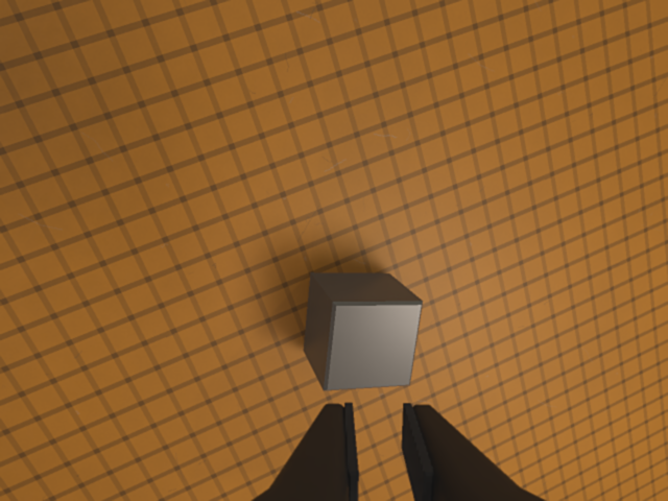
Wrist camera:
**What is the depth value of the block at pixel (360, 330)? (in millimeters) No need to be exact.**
162 mm.

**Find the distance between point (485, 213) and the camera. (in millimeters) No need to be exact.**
199 mm.

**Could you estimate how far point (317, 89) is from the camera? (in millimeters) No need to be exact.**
168 mm.

